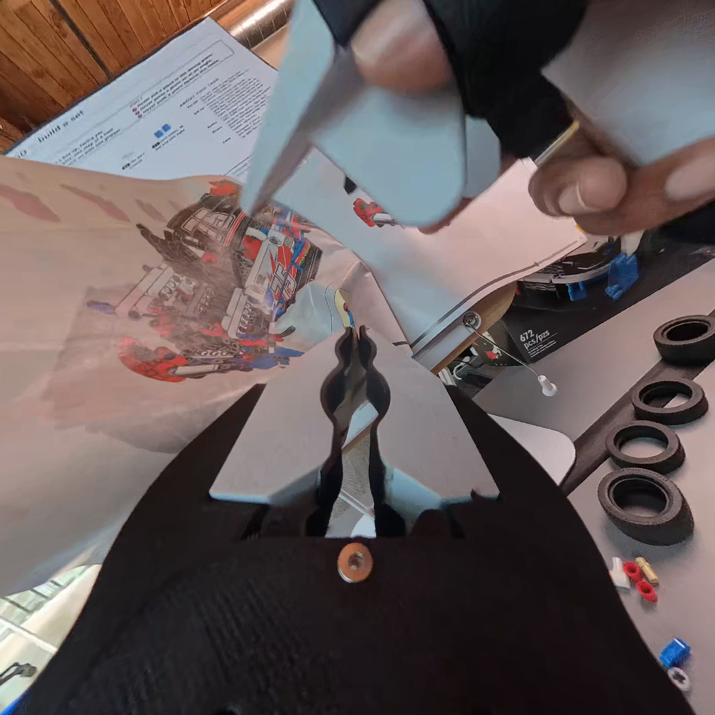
(1) In this picture, how far from the camera is the booklet page at column 162, row 270? No need to be exact.
Solution: Roughly 14cm
(2) How far back from the lens is point column 111, row 213? No need to be exact.
Solution: Roughly 13cm
(3) I'd like to know which is nearer the camera: point column 141, row 196 or point column 232, row 514.
Solution: Point column 232, row 514
